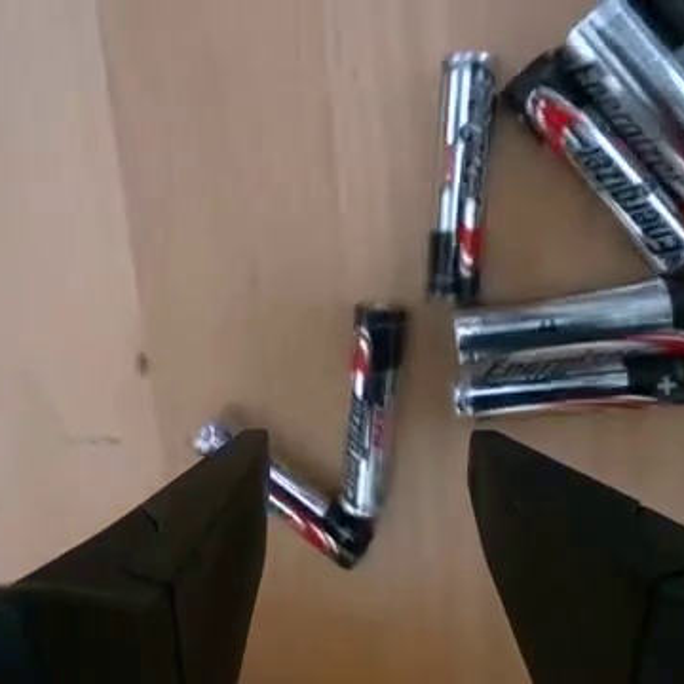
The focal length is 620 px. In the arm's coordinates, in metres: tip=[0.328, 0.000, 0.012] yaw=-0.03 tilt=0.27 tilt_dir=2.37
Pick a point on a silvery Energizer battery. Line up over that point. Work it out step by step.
Silvery Energizer battery: at (544, 95)
Spot straight below the gripper: (393, 431)
Gap right in the image ~ 0.025 m
Gap up in the image ~ 0.062 m
Image right, in the arm's axes = (cos(yaw), sin(yaw)) = (cos(-0.03), sin(-0.03)) = (1.000, -0.030)
Image up, in the arm's axes = (-sin(yaw), cos(yaw)) = (0.030, 1.000)
Move = gap right * image right + gap up * image up = 0.025 * (1.000, -0.030) + 0.062 * (0.030, 1.000) = (0.027, 0.061) m
Target = tip + move = (0.328, 0.000) + (0.027, 0.061) = (0.355, 0.061) m
Length of the move = sqrt(0.027**2 + 0.061**2) = 0.067 m
Lined up already (within 0.02 m)? 0.067 >= 0.02, so no
